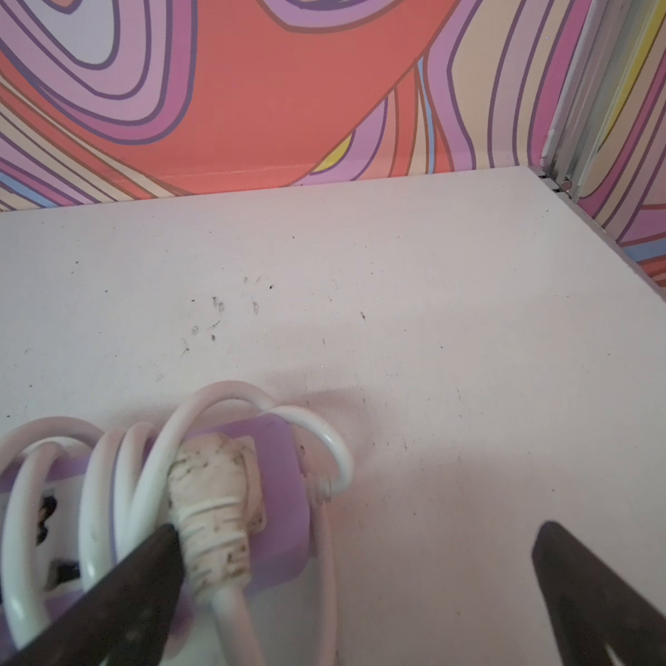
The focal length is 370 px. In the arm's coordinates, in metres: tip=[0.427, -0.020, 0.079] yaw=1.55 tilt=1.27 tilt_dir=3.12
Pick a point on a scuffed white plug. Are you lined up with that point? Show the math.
Scuffed white plug: at (213, 477)
Going straight down, the gripper lands at: (357, 611)
Error right in the picture ≈ -0.037 m
Error up in the picture ≈ 0.012 m
Picture right, in the arm's axes = (cos(yaw), sin(yaw)) = (cos(1.55), sin(1.55)) = (0.021, 1.000)
Picture up, in the arm's axes = (-sin(yaw), cos(yaw)) = (-1.000, 0.021)
Move = error right × picture right + error up × picture up = -0.037 × (0.021, 1.000) + 0.012 × (-1.000, 0.021) = (-0.013, -0.037) m
New position = tip + move = (0.427, -0.020) + (-0.013, -0.037) = (0.414, -0.057) m
Length of the move = √((-0.013)² + (-0.037)²) = 0.039 m
Lined up (within 0.02 m)? 0.039 ≥ 0.02, so no
